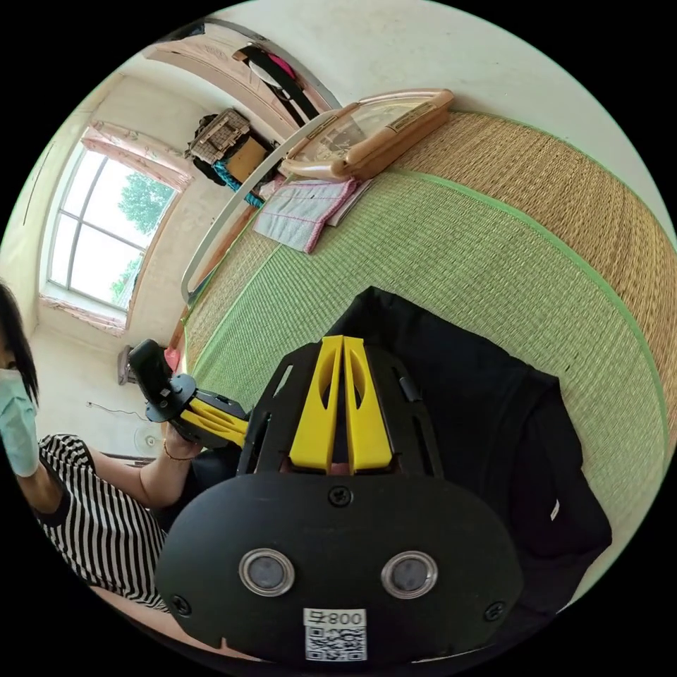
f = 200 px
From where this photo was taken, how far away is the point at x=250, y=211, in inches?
91.7 inches or so.
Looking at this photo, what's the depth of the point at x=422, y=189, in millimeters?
It's about 282 millimeters away.
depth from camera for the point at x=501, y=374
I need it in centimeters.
17.7 centimeters or so.
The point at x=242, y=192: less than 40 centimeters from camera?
No
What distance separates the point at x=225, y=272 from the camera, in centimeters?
The point at x=225, y=272 sits about 69.5 centimeters away.
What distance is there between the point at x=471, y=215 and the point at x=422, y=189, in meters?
Around 0.115 meters, point to point.
